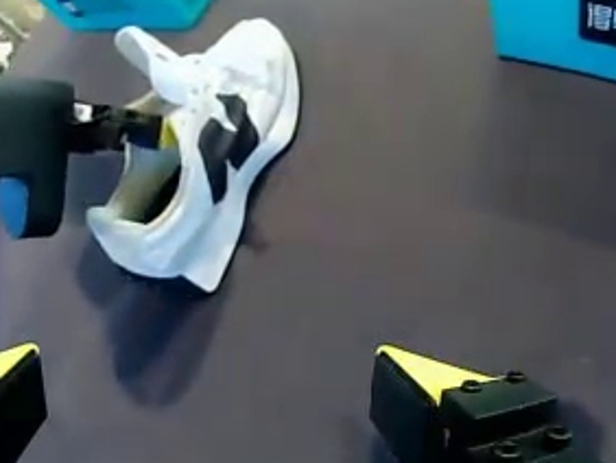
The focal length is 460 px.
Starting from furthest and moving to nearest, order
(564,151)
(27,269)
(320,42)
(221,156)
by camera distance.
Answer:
(27,269) > (320,42) > (221,156) > (564,151)

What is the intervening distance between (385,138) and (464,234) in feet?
0.371

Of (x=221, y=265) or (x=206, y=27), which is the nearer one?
(x=221, y=265)

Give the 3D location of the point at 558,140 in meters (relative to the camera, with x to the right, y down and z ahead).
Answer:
(0.207, -0.066, 0.330)

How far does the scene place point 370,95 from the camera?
418 mm

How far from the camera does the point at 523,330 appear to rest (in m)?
0.295

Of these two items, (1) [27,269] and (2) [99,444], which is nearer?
(2) [99,444]

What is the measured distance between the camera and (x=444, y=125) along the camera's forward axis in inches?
14.82

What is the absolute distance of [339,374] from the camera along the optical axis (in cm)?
33.4

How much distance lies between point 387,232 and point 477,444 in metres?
0.292

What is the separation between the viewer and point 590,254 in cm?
29.1

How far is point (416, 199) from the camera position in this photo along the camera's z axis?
0.363 metres

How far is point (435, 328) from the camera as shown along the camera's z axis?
321 mm

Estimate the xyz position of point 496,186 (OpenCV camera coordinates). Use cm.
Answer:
(15.0, -3.1, 33.9)

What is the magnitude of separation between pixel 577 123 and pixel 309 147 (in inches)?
9.66

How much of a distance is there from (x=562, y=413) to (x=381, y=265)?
18.2 cm

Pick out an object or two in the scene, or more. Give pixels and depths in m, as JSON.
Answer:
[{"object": "white shoe", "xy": [212, 149], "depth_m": 0.372}]

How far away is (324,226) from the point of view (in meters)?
0.387
